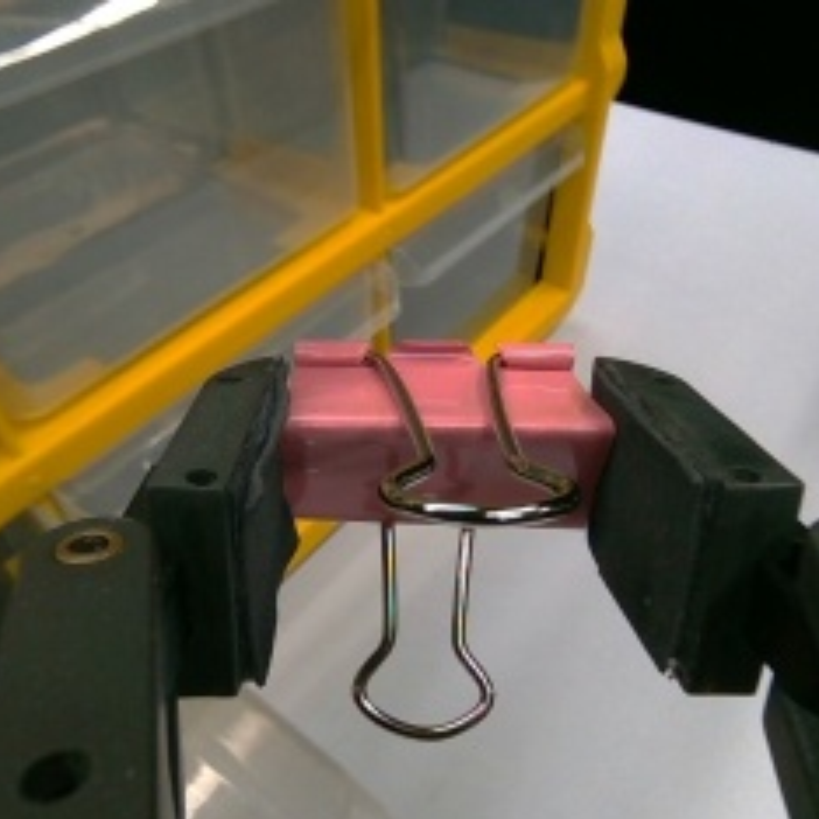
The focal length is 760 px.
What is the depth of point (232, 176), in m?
0.180
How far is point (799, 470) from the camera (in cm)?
30.8
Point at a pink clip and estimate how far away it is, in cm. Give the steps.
Pixel: (348, 428)
Endpoints: (285, 434), (610, 434)
Size in pixels = 610 − 285 = 325 px
Actual size ≈ 3.8 cm
Depth = focal length × actual size ÷ size in pixels = 760 × 3.8 ÷ 325 = 8.9 cm
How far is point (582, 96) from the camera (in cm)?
28.7
